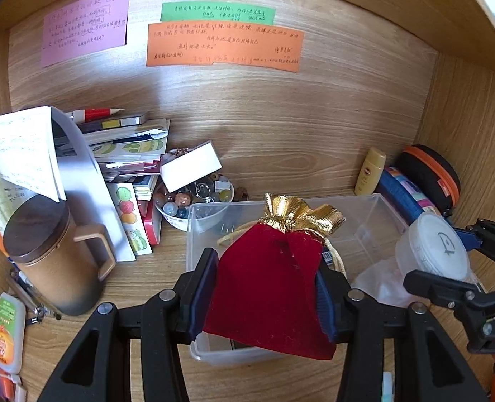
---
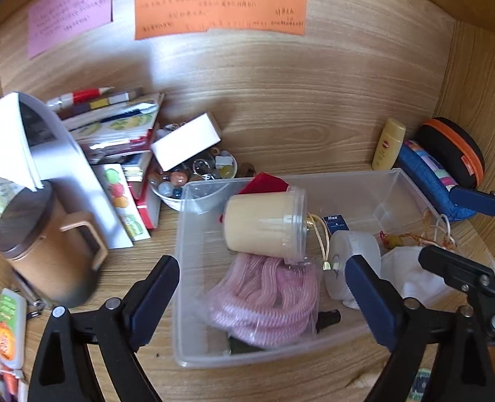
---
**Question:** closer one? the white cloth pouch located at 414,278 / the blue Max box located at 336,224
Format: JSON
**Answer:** {"answer": "white cloth pouch"}

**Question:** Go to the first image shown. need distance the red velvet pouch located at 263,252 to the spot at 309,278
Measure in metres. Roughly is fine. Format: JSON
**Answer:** {"answer_m": 0.03}

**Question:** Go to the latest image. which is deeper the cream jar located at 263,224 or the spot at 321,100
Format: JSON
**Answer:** {"answer": "spot at 321,100"}

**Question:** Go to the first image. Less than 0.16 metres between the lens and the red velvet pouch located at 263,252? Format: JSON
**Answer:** {"answer": true}

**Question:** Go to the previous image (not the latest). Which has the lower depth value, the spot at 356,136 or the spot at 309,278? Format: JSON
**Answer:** {"answer": "spot at 309,278"}

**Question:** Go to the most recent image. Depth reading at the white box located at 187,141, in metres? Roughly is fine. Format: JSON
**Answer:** {"answer_m": 0.22}

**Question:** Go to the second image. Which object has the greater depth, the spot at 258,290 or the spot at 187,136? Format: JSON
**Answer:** {"answer": "spot at 187,136"}

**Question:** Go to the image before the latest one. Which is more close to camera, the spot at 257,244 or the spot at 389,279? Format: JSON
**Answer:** {"answer": "spot at 257,244"}

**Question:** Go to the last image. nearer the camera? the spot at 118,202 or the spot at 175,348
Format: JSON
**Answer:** {"answer": "spot at 175,348"}

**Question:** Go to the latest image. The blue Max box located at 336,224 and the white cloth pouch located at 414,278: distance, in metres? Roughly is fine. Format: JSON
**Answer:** {"answer_m": 0.14}

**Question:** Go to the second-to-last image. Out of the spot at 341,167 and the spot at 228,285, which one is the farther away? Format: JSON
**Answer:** {"answer": "spot at 341,167"}

